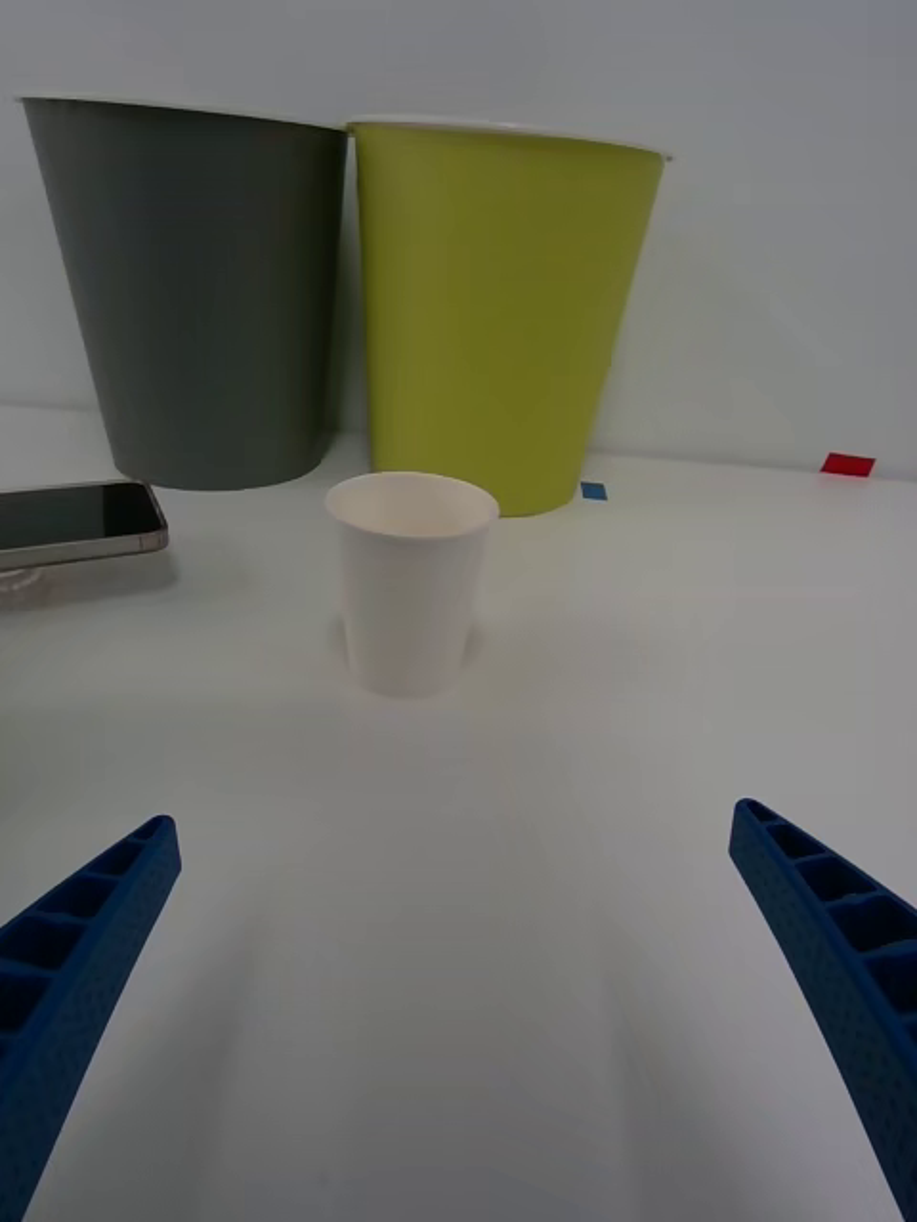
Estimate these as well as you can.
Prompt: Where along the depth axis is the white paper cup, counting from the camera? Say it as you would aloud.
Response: Twenty-nine centimetres

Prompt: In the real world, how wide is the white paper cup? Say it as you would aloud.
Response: Six centimetres

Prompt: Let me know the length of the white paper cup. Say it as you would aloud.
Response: Ten centimetres

